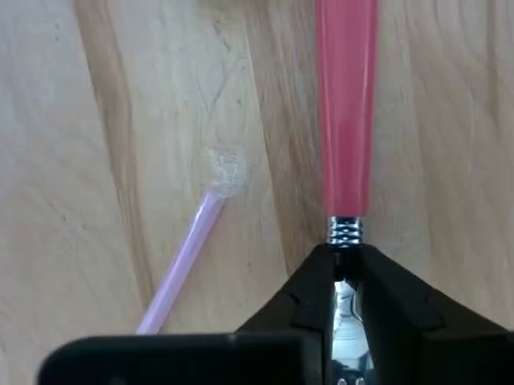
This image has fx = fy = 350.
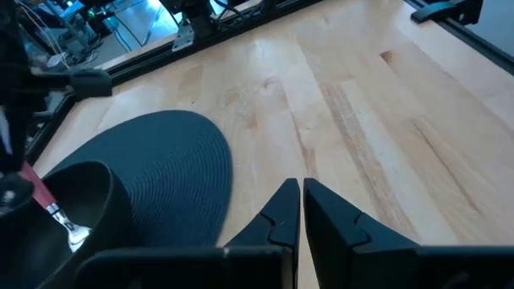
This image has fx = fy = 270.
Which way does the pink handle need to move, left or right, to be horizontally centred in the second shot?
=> Right.
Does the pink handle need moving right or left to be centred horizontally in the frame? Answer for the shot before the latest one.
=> Left.
